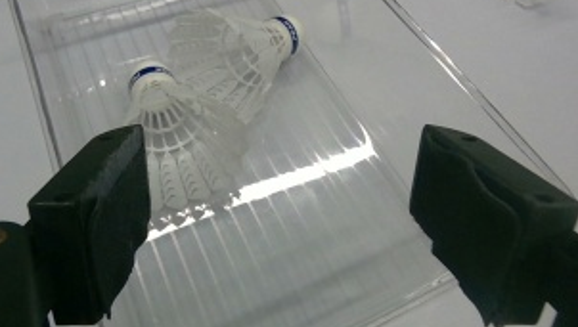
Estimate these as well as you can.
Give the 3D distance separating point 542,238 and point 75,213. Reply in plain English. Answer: About 8cm apart.
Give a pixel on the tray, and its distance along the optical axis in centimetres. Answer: 420,64, 29cm
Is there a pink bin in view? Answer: no
